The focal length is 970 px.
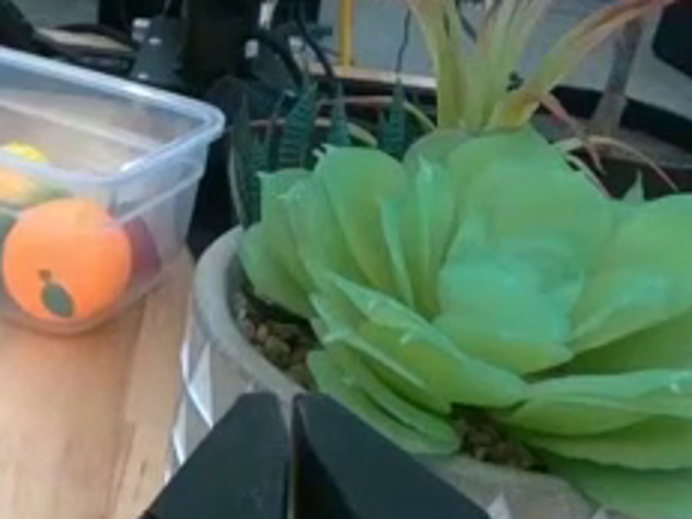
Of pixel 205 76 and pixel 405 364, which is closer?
pixel 405 364

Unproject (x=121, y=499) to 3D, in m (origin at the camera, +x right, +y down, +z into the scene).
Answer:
(-0.078, 0.083, 0.330)

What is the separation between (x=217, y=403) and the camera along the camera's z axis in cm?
18.6

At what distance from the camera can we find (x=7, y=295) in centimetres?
40.5

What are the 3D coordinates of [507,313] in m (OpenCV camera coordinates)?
(0.028, 0.010, 0.177)

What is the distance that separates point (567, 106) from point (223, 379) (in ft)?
1.41

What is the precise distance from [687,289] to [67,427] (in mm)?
247

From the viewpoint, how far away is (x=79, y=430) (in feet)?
1.18

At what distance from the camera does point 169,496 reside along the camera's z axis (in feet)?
0.25

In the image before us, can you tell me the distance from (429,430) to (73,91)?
360 mm

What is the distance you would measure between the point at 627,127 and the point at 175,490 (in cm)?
52.1

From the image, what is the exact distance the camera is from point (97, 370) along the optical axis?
395mm

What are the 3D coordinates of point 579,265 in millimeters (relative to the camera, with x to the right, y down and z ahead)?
(43, 1, 191)

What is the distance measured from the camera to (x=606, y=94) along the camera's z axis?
1.744 feet

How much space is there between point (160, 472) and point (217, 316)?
0.566 feet

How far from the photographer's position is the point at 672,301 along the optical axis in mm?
186

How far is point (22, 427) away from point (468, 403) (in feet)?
0.78

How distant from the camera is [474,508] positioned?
79 millimetres

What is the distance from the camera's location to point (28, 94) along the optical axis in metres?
0.48
